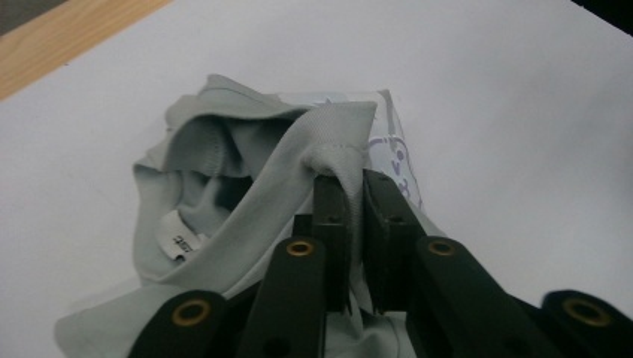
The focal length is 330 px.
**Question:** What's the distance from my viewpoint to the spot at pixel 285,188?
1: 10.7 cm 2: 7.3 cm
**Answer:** 1: 10.7 cm

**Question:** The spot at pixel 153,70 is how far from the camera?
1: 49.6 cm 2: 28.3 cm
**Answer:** 2: 28.3 cm

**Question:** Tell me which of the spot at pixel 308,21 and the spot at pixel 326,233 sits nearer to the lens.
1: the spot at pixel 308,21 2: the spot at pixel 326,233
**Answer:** 2: the spot at pixel 326,233

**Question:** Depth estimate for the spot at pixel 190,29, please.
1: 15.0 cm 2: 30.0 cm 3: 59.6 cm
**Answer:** 2: 30.0 cm

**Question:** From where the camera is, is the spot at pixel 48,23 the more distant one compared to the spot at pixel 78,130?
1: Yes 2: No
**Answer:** 1: Yes

